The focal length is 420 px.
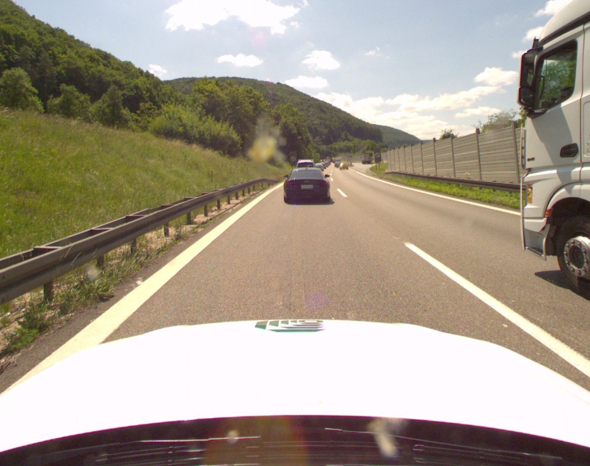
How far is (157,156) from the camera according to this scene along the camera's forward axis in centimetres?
2426

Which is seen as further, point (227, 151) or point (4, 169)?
point (227, 151)

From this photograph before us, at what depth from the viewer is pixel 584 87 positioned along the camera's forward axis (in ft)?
15.5

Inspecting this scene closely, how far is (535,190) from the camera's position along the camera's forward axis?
18.1 feet

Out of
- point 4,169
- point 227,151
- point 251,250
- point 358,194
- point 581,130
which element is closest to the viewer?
point 581,130

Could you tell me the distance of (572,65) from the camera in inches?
191

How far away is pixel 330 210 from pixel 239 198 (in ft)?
24.3

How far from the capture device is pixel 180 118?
49616 millimetres

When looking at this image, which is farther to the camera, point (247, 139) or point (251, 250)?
point (247, 139)

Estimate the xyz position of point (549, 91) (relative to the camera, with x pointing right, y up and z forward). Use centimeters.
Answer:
(322, 177, 517)

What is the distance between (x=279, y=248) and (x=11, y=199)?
708 cm

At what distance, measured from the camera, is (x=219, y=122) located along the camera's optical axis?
2471 inches

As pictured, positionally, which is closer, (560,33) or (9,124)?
(560,33)

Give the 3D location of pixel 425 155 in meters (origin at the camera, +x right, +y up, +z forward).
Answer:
(10.28, 6.15, 33.05)

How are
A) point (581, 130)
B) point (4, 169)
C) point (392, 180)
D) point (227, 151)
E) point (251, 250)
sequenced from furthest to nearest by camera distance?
point (227, 151) > point (392, 180) > point (4, 169) > point (251, 250) > point (581, 130)

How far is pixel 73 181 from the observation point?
509 inches

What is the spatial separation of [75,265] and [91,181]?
1014 centimetres

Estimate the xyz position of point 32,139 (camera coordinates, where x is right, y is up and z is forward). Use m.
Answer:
(-9.59, 3.37, 14.62)

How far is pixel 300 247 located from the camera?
26.2ft

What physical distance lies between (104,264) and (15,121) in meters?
14.5

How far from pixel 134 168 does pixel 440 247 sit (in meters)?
15.3

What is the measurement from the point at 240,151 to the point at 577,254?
53.8 m

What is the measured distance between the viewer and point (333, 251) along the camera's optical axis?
24.7ft
